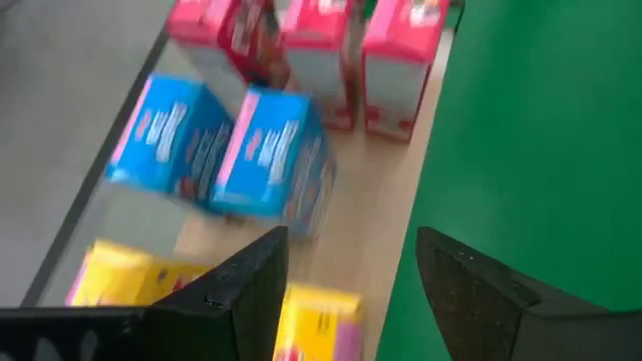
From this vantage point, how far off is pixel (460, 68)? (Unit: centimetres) Approx. 47.0 centimetres.
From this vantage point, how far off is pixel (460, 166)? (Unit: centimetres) Approx. 42.8 centimetres.
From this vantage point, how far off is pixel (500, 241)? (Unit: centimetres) Approx. 39.5 centimetres.
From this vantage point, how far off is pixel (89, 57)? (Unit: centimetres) Approx. 168.4 centimetres.
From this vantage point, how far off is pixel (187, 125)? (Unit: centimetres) Approx. 19.1 centimetres.
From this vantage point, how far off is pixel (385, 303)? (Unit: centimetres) Approx. 25.9 centimetres.
